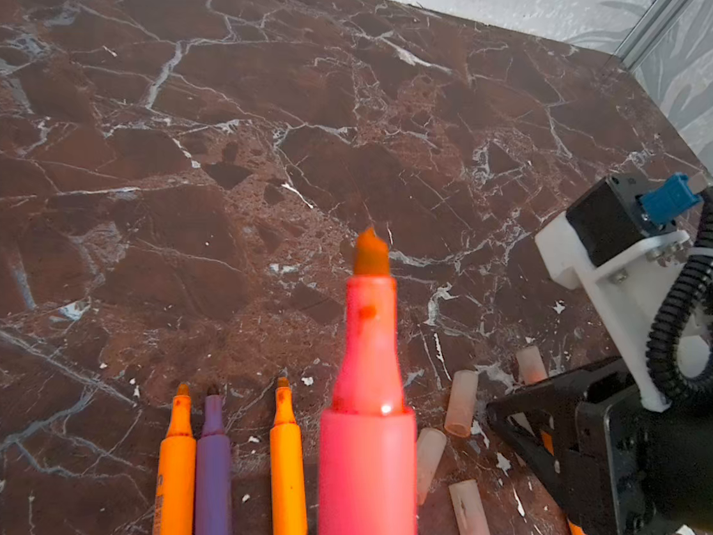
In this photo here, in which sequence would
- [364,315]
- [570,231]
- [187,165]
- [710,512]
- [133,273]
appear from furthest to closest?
[187,165] > [133,273] > [570,231] > [710,512] > [364,315]

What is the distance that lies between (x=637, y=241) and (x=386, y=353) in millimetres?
158

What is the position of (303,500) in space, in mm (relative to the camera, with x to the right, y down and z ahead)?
(-25, 102, 193)

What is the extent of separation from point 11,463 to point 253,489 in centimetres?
10.0

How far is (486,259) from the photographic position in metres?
0.34

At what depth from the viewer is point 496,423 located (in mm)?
250

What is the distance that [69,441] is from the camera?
188mm

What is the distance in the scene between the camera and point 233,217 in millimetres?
286

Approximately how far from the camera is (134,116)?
1.002 feet

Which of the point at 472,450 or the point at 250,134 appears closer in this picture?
the point at 472,450

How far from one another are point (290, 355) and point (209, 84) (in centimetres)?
22.0

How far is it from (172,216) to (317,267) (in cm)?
9.3

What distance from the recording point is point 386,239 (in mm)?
320

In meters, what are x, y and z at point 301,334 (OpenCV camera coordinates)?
(-0.032, 0.038, 0.254)

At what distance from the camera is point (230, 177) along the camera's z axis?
303mm

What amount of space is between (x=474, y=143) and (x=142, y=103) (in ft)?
0.95

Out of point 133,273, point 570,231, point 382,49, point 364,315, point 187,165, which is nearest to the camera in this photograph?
point 364,315

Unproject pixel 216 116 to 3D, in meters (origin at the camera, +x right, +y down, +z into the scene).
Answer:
(-0.103, -0.102, 0.331)

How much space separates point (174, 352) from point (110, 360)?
0.096ft

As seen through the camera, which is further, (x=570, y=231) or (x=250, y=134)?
(x=250, y=134)

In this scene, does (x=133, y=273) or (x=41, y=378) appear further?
(x=133, y=273)

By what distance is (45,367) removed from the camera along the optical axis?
0.663 feet

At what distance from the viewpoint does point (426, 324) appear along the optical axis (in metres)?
0.29
